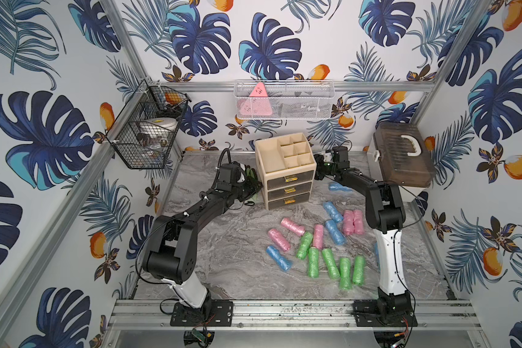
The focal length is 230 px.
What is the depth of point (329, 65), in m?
0.909
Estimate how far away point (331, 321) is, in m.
0.750
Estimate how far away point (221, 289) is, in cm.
81.4
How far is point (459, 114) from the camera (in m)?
0.834
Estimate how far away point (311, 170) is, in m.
0.872
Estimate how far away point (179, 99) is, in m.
0.972
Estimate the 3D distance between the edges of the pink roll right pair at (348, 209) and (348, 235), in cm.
11.1
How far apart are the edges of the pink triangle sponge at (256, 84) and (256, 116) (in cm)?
12.1
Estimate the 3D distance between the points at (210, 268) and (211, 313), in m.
0.157
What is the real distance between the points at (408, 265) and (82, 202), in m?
1.083
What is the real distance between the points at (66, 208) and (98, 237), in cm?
18.1
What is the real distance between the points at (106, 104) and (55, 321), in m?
0.625
